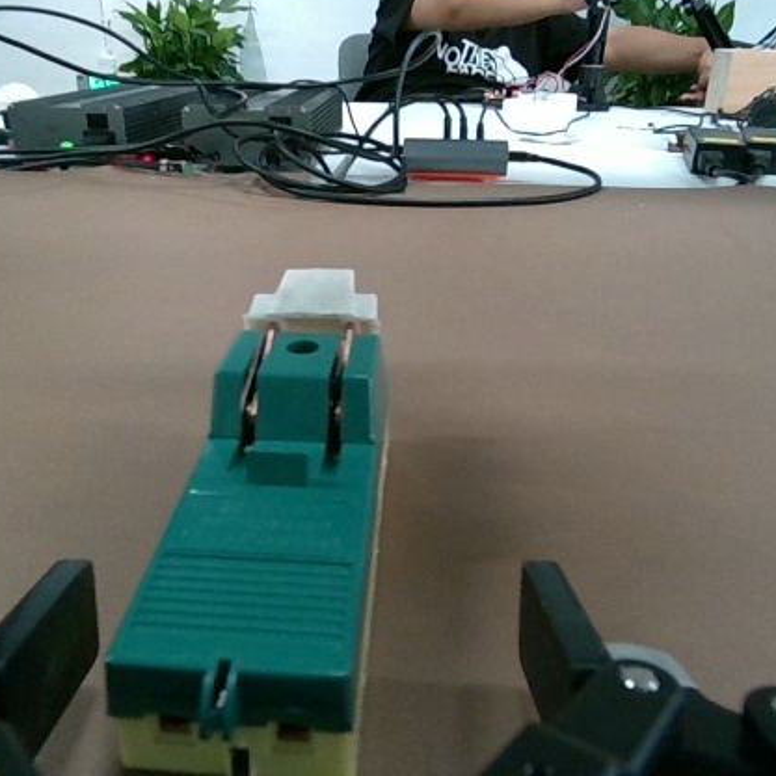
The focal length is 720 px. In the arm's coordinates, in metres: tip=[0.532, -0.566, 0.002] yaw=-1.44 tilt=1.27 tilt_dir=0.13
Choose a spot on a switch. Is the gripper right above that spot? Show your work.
Switch: pixel (265, 546)
Where the gripper would land: (322, 610)
Offset right in the image ~ -0.010 m
Offset up in the image ~ -0.008 m (as if seen from straight overhead; perspective puts the point's pixel above the landing spot)
Image right, in the arm's axes = (cos(yaw), sin(yaw)) = (cos(-1.44), sin(-1.44)) = (0.130, -0.991)
Image up, in the arm's axes = (-sin(yaw), cos(yaw)) = (0.991, 0.130)
Move = offset right * image right + offset up * image up = -0.010 * (0.130, -0.991) + (-0.008) * (0.991, 0.130) = (-0.009, 0.009) m
Target = tip + move = (0.532, -0.566) + (-0.009, 0.009) = (0.523, -0.557) m
Length of the move = sqrt((-0.009)**2 + 0.009**2) = 0.013 m
Lined up (within 0.02 m)? 0.013 < 0.02, so yes
